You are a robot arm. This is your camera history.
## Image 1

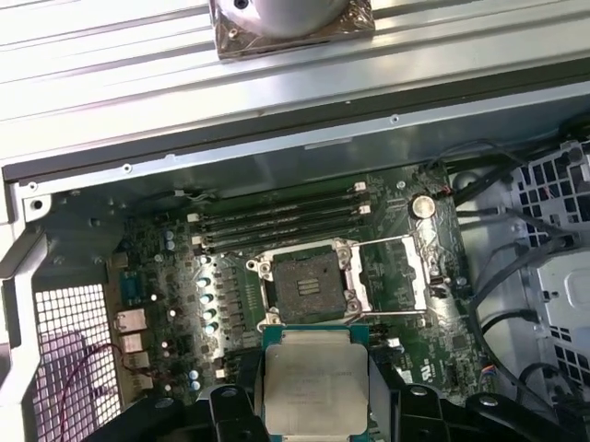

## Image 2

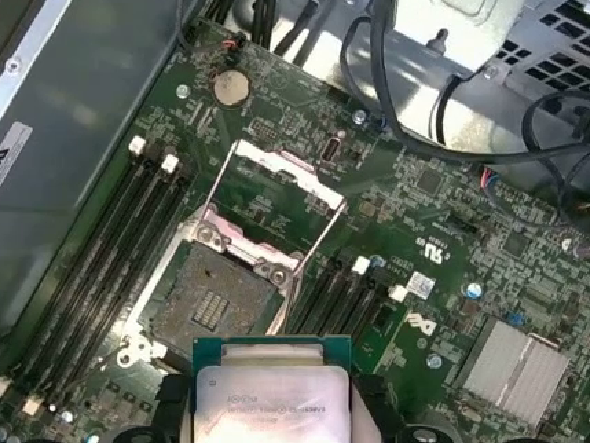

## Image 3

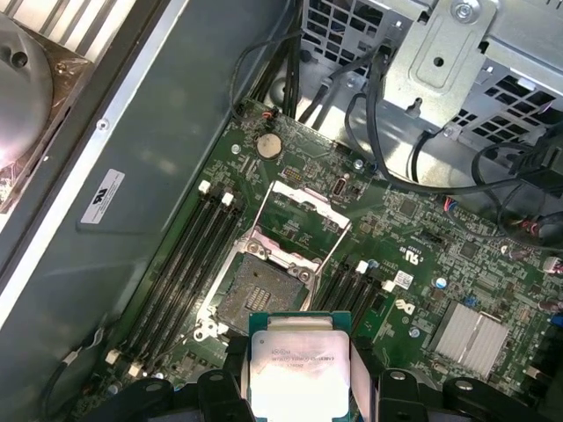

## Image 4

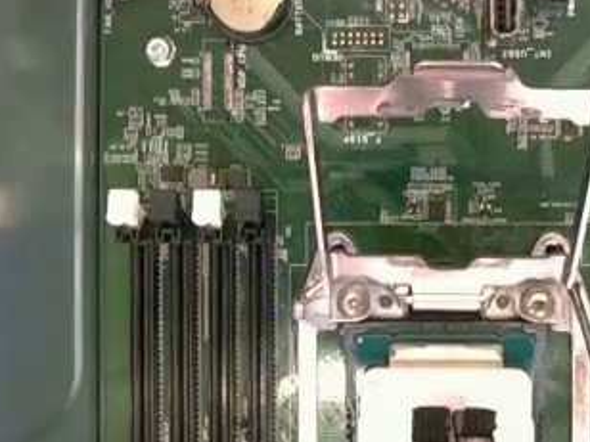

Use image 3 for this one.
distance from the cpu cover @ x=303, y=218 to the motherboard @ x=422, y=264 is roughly 10.1 centimetres
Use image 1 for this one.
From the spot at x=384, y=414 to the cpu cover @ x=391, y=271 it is 21.3 centimetres.
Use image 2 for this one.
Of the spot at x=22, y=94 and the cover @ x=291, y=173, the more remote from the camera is the cover @ x=291, y=173.
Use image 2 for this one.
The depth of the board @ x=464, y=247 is 31.5 centimetres.
